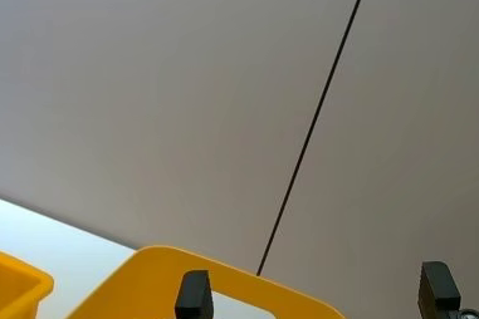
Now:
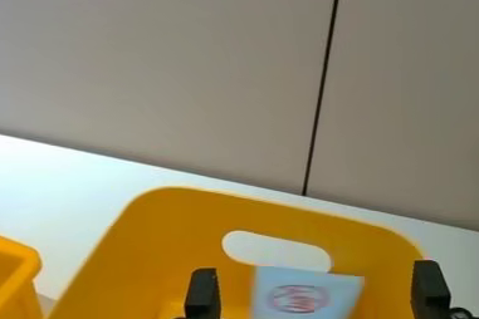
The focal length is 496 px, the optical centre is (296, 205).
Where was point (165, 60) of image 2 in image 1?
[169, 165]
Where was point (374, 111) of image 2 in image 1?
[321, 232]
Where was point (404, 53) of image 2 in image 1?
[349, 193]
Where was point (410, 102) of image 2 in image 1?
[349, 230]
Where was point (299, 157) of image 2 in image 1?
[256, 261]
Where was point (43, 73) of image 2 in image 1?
[63, 156]
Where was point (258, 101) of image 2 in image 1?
[233, 209]
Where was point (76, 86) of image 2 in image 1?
[87, 171]
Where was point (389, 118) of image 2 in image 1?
[331, 240]
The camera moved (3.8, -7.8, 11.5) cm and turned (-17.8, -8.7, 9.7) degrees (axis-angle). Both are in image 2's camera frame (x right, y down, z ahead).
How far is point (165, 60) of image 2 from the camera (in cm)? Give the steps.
Match in image 1: (169, 165)
Lens distortion: small
Corrected for the turn = (169, 165) rotated by (17.8, 8.7, -9.7) degrees = (223, 22)
Shift in x = 223 - 165 = 58 px
Pixels from centre = 223 - 296 = -73 px
Depth = (focal length · move right - pixels from centre · move ahead) / shift = (496 · 3.8 - (-73) · 11.5) / 58 = (1884.8 - (-839.5)) / 58 = 2724.3 / 58 = 47.0 cm
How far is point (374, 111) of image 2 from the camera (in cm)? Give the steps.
Match in image 1: (321, 232)
Lens distortion: small
Corrected for the turn = (321, 232) rotated by (17.8, 8.7, -9.7) degrees = (391, 63)
Shift in y = 63 - 111 = -48 px
Pixels from centre = 63 - 205 = -142 px
Depth = (focal length · move down - pixels from centre · move ahead) / shift = (496 · (-7.8) - (-142) · 11.5) / (-48) = (-3868.8 - (-1633)) / (-48) = -2235.8 / (-48) = 46.6 cm
